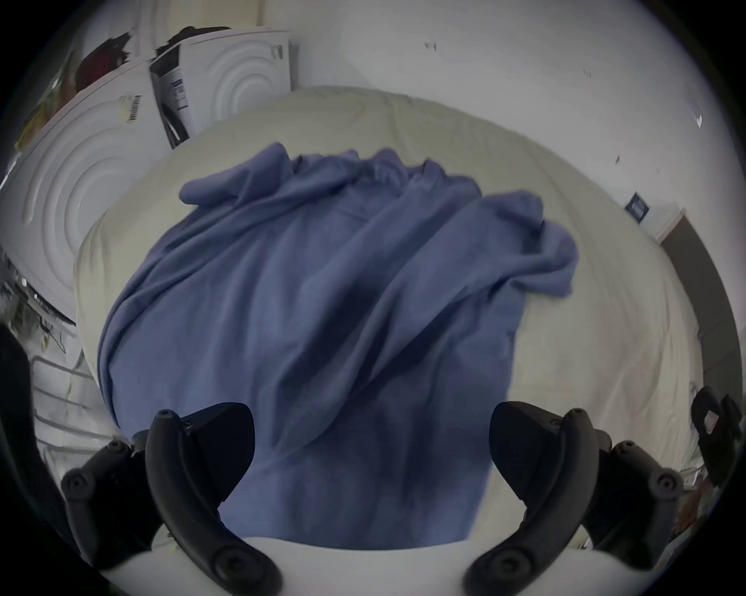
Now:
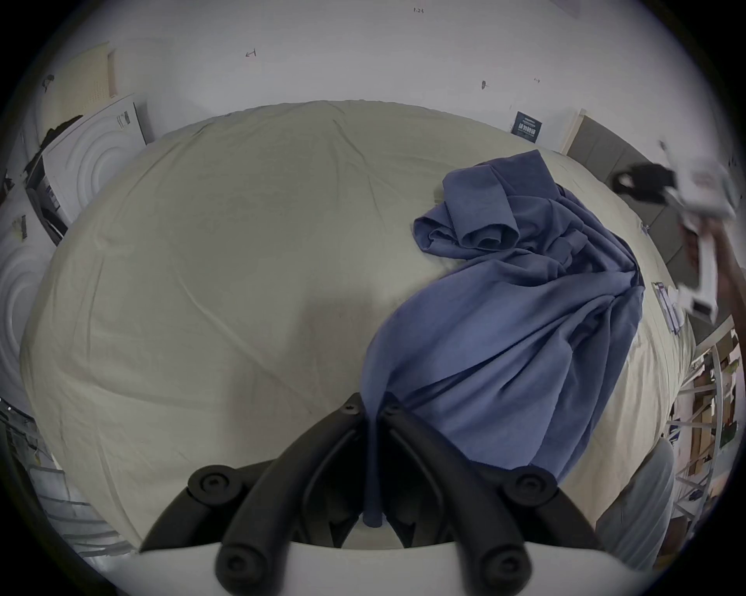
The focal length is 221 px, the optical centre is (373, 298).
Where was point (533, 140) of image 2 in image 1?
[639, 220]
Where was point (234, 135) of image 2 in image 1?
[459, 130]
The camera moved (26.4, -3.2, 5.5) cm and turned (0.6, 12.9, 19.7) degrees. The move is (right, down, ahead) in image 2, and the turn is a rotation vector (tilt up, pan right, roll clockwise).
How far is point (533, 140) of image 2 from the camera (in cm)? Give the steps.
Match in image 1: (639, 220)
Lens distortion: too large to triangulate
Depth ≈ 75.9 cm
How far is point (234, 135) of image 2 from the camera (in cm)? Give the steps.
Match in image 1: (459, 130)
Lens distortion: too large to triangulate
Depth ≈ 32.3 cm
